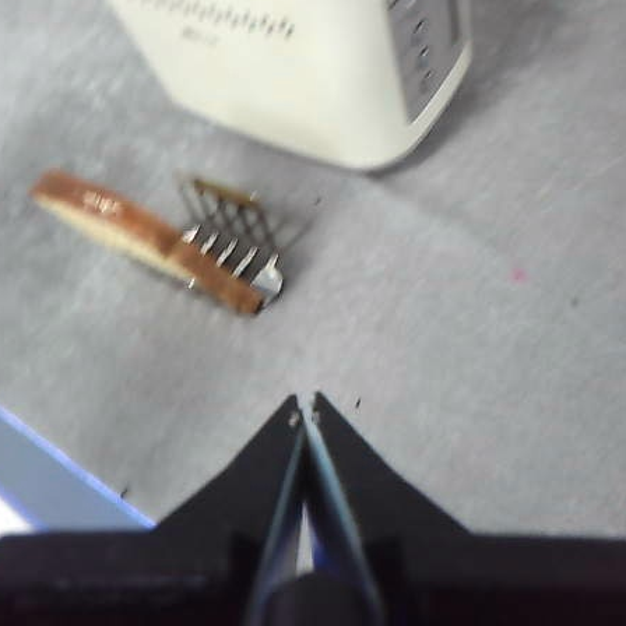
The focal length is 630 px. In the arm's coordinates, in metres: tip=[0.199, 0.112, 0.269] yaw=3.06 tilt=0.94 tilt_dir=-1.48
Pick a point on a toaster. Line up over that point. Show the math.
Toaster: pixel (309, 39)
Where the gripper would land: (407, 592)
Gap right in the image ≈ -0.024 m
Gap up in the image ≈ 0.266 m
Image right, in the arm's axes = (cos(yaw), sin(yaw)) = (cos(3.06), sin(3.06)) = (-0.997, 0.082)
Image up, in the arm's axes = (-sin(yaw), cos(yaw)) = (-0.082, -0.997)
Move = gap right × image right + gap up × image up = -0.024 × (-0.997, 0.082) + 0.266 × (-0.082, -0.997) = (0.002, -0.267) m
Target = tip + move = (0.199, 0.112) + (0.002, -0.267) = (0.201, -0.155) m
Length of the move = √(0.002² + (-0.267)²) = 0.267 m
Already lined up (within 0.02 m)? 0.267 ≥ 0.02, so no
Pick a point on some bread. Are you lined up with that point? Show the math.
Bread: pixel (137, 235)
Where the gripper would land: (407, 592)
Gap right in the image ≈ -0.124 m
Gap up in the image ≈ 0.164 m
Image right, in the arm's axes = (cos(yaw), sin(yaw)) = (cos(3.06), sin(3.06)) = (-0.997, 0.082)
Image up, in the arm's axes = (-sin(yaw), cos(yaw)) = (-0.082, -0.997)
Move = gap right × image right + gap up × image up = -0.124 × (-0.997, 0.082) + 0.164 × (-0.082, -0.997) = (0.110, -0.174) m
Target = tip + move = (0.199, 0.112) + (0.110, -0.174) = (0.309, -0.062) m
Length of the move = √(0.110² + (-0.174)²) = 0.206 m
Lined up (within 0.02 m)? 0.206 ≥ 0.02, so no
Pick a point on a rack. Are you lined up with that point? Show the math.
Rack: pixel (236, 242)
Where the gripper would land: (407, 592)
Gap right in the image ≈ -0.109 m
Gap up in the image ≈ 0.238 m
Image right, in the arm's axes = (cos(yaw), sin(yaw)) = (cos(3.06), sin(3.06)) = (-0.997, 0.082)
Image up, in the arm's axes = (-sin(yaw), cos(yaw)) = (-0.082, -0.997)
Move = gap right × image right + gap up × image up = -0.109 × (-0.997, 0.082) + 0.238 × (-0.082, -0.997) = (0.089, -0.246) m
Target = tip + move = (0.199, 0.112) + (0.089, -0.246) = (0.288, -0.134) m
Length of the move = √(0.089² + (-0.246)²) = 0.262 m
Lined up (within 0.02 m)? 0.262 ≥ 0.02, so no
